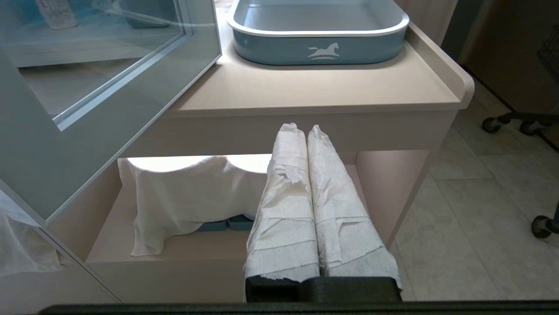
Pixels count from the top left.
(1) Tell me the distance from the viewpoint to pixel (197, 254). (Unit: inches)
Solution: Roughly 30.8 in from the viewpoint.
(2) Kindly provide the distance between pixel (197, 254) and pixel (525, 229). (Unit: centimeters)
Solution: It's about 136.8 cm.
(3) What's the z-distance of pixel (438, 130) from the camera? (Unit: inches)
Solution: Pixel (438, 130) sits about 18.6 in away.
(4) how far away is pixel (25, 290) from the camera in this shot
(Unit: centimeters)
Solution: It's roughly 84.4 cm from the lens.
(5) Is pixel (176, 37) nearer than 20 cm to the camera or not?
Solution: no
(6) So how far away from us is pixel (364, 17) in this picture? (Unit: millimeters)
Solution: Around 677 mm.
